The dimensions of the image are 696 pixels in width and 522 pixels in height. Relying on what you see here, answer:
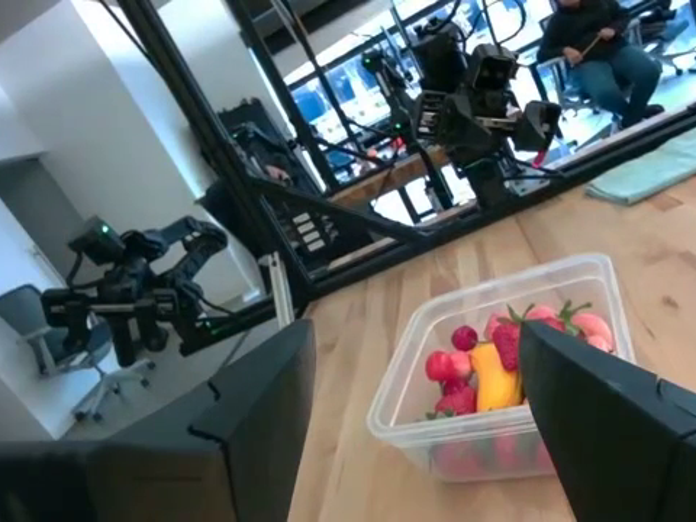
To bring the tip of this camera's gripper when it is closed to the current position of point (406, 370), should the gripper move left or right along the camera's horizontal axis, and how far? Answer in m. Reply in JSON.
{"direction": "right", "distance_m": 0.027}

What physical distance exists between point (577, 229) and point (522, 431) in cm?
37.2

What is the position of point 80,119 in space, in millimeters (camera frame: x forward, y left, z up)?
(3688, 1993, 1059)

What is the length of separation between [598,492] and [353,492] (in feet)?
1.030

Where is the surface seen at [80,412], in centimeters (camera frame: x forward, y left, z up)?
(314.5, 170.0, -96.8)

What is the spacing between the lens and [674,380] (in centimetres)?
29.0

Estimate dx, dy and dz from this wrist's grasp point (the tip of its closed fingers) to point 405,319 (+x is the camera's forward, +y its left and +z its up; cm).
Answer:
(46.3, -5.1, -5.2)

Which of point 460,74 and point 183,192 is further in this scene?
point 183,192

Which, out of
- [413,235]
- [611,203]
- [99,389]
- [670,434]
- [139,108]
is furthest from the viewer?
[139,108]

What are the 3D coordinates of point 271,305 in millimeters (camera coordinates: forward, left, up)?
(816, 127, -75)

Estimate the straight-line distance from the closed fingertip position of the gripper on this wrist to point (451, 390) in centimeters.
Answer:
27.7

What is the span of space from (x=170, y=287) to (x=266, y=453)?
71.2 cm

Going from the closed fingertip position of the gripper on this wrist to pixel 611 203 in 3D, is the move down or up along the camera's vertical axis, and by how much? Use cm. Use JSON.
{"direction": "up", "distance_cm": 9.1}

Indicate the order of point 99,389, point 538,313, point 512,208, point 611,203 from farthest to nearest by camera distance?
1. point 99,389
2. point 512,208
3. point 611,203
4. point 538,313

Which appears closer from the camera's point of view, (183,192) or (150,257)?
(150,257)

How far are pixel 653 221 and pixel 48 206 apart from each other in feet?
13.546

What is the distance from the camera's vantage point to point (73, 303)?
26.99 inches

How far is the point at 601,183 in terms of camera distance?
620mm

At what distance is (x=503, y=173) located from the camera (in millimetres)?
699

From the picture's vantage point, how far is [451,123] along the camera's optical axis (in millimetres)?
539

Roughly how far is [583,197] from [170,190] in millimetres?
3582

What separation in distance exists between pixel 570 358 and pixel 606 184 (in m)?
0.619

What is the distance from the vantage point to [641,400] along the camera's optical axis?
6.5 centimetres

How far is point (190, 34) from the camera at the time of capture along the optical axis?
11.773 feet

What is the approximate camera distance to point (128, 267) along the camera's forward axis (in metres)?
0.721

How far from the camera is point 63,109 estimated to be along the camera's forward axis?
12.068 feet

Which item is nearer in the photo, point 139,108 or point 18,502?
point 18,502
